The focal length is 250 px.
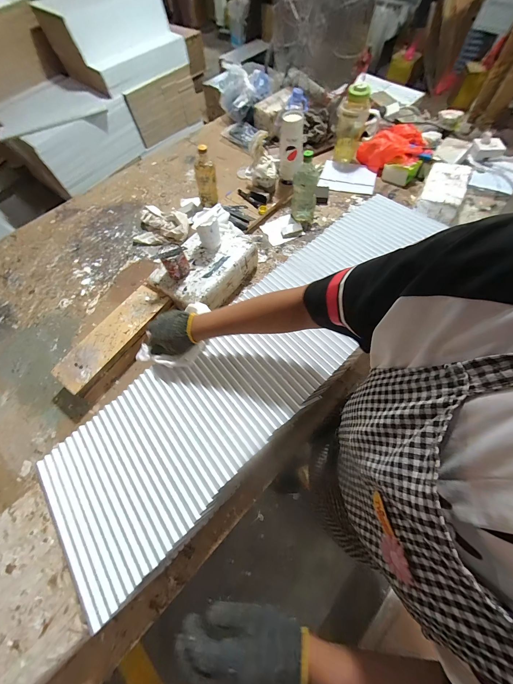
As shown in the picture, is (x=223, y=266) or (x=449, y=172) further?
(x=449, y=172)

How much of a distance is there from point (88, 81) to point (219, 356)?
7.465 ft

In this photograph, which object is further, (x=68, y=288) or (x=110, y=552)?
(x=68, y=288)

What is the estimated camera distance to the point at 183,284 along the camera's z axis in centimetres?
67.8

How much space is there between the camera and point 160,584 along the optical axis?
47.3 centimetres

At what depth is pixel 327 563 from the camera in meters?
1.11

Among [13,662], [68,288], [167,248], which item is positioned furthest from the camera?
[68,288]

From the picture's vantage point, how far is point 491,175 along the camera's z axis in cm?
96.0

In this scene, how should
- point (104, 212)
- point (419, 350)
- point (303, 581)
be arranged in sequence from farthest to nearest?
point (303, 581) → point (104, 212) → point (419, 350)

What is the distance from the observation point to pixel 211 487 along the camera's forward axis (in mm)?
447

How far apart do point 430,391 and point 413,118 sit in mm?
1374

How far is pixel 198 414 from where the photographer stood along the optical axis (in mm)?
517

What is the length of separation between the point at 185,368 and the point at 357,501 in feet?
1.29

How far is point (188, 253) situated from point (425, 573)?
76.9 centimetres

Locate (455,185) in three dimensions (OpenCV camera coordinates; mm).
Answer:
(604, -479, 784)

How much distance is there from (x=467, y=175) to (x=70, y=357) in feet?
4.17

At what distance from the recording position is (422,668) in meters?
0.32

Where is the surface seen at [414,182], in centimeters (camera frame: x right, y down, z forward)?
(58.2, -59.2, 94.6)

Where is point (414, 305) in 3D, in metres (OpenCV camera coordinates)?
(0.151, -0.035, 0.247)

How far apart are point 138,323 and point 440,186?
38.95 inches

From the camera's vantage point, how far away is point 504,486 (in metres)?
0.17

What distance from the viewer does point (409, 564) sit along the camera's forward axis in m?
0.24

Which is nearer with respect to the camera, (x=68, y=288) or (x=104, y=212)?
(x=68, y=288)
